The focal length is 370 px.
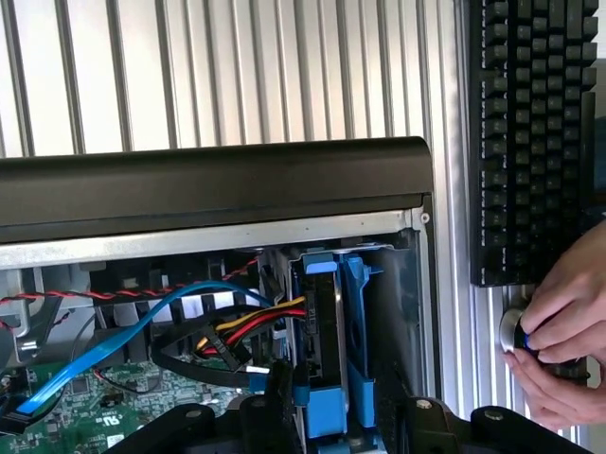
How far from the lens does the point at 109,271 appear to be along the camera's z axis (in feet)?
0.75

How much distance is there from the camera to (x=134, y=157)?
0.558ft

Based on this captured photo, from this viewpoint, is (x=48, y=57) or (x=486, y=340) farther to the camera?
(x=486, y=340)

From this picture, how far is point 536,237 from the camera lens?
360mm

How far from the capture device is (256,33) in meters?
0.34

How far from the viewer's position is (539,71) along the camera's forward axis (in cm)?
34.7

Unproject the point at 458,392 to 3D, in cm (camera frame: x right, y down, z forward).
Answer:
(16.7, 17.3, 39.5)

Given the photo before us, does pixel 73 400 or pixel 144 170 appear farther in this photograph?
pixel 73 400

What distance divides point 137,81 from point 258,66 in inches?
4.18

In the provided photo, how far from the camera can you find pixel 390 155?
186mm

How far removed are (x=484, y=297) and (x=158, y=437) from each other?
38.5cm

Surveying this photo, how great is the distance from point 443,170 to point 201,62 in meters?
0.25

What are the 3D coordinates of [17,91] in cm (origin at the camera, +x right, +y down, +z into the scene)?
(-23.7, -11.7, 30.7)

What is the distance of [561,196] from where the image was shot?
36.4cm

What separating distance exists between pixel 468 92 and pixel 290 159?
28.1cm

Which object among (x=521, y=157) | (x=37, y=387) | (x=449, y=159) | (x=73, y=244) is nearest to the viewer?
(x=73, y=244)

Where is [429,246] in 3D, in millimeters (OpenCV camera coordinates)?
(65, 8, 191)

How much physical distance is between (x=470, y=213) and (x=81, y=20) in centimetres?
39.8

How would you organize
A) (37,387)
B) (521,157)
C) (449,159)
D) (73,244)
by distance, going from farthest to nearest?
(449,159) → (521,157) → (37,387) → (73,244)

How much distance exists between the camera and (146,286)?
231mm

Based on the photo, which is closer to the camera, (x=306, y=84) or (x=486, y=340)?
(x=306, y=84)

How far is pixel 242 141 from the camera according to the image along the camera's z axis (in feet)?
1.11

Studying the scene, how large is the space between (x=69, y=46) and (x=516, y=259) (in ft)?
1.46
